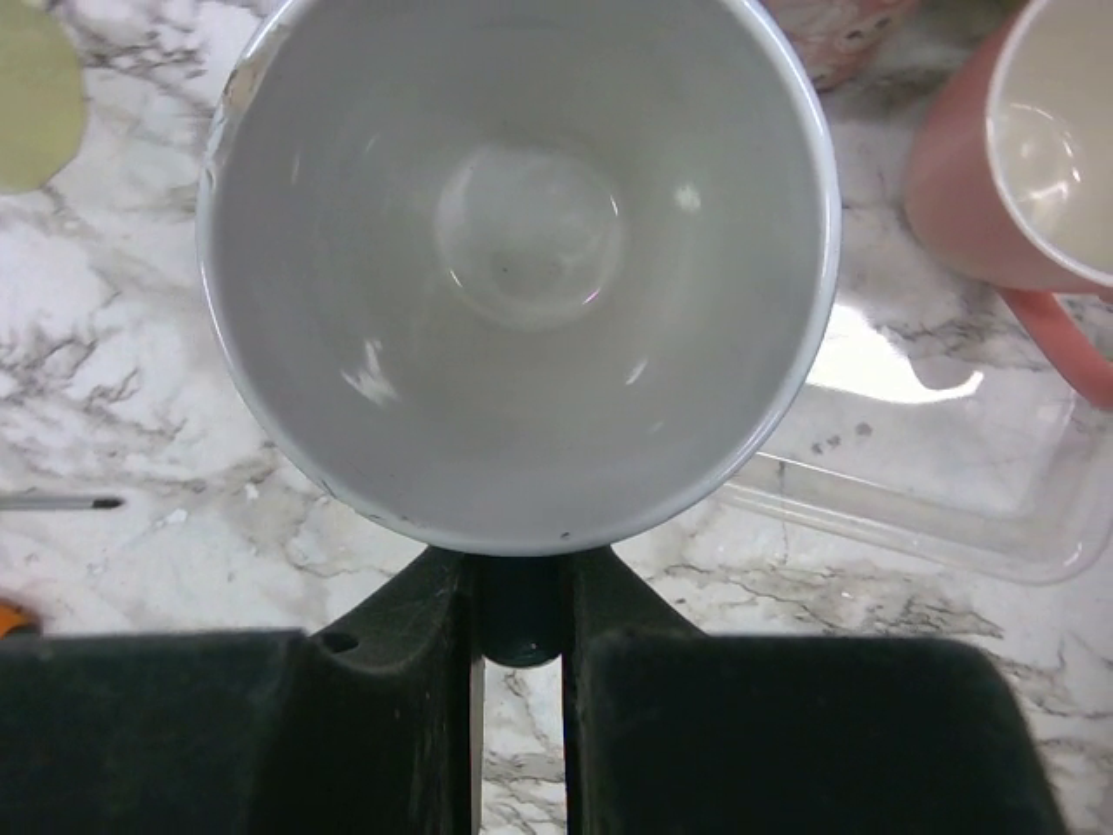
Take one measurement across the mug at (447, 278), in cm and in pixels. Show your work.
Real size ≈ 7.9 cm
Edges: (204, 278), (835, 278)
Apparent size = 835 - 204 = 631 px
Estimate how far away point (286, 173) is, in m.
0.090
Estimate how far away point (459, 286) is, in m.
0.116
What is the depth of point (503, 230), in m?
0.113
